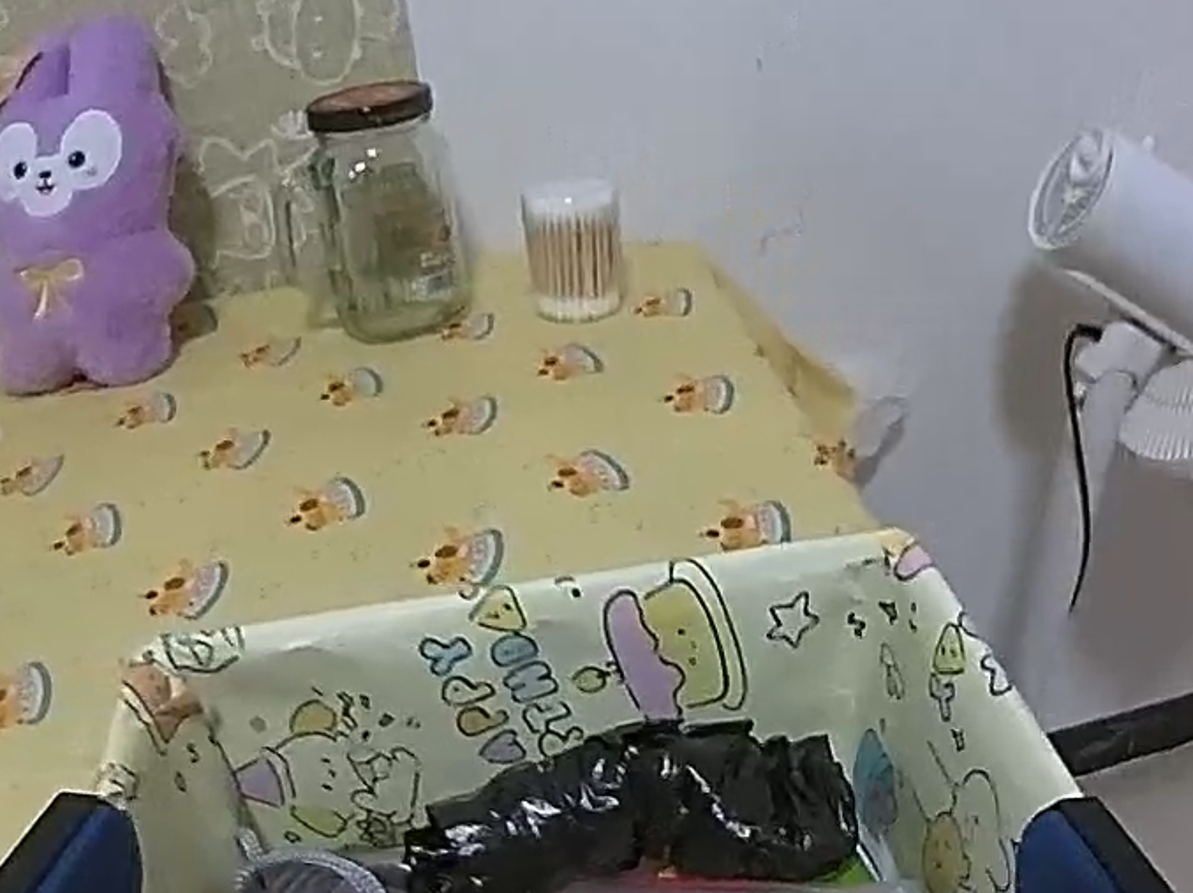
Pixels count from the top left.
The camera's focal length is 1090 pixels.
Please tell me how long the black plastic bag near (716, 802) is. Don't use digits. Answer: one hundred three millimetres
